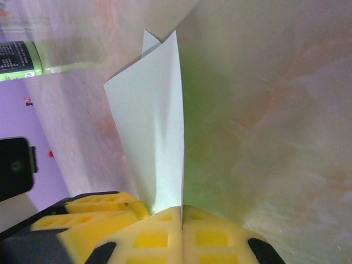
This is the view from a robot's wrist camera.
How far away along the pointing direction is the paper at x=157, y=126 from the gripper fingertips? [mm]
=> 38
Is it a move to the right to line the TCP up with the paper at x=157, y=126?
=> No.
